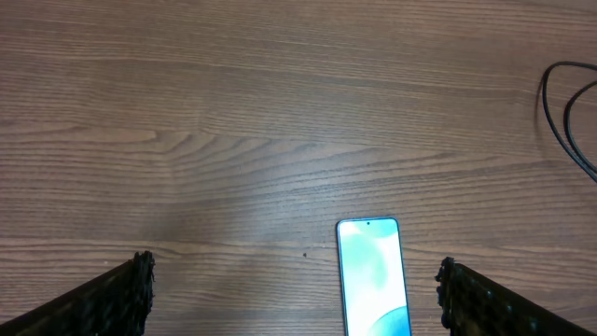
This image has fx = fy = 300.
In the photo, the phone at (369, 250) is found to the right of the gripper.
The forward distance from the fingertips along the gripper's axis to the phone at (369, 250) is 20.2 centimetres.
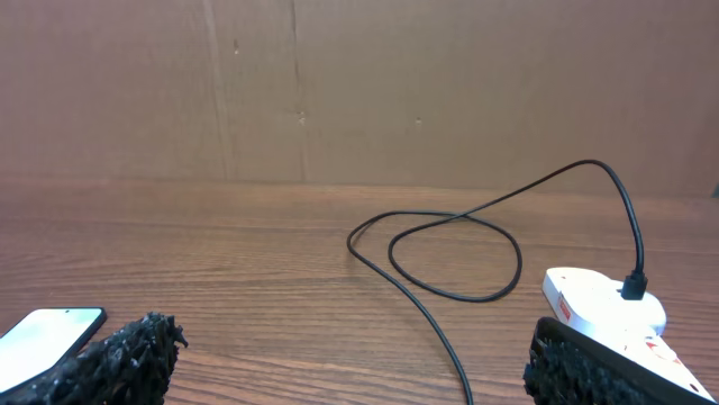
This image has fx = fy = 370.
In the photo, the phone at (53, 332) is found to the left of the gripper.
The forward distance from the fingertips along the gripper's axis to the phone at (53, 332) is 17.6 centimetres.
